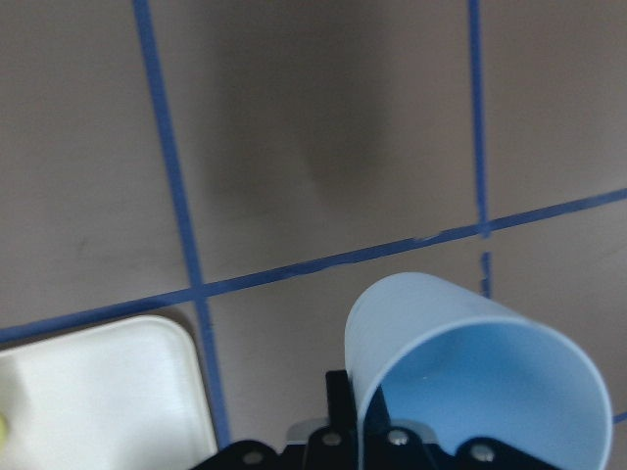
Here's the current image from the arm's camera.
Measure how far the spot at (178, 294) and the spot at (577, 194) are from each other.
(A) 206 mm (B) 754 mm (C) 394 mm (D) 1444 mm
(C) 394 mm
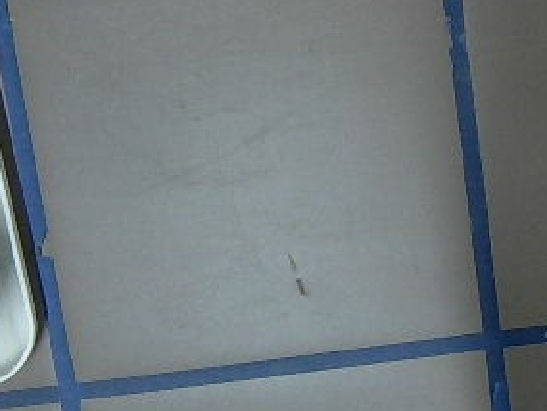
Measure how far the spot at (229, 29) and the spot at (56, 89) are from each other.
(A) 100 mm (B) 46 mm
(A) 100 mm
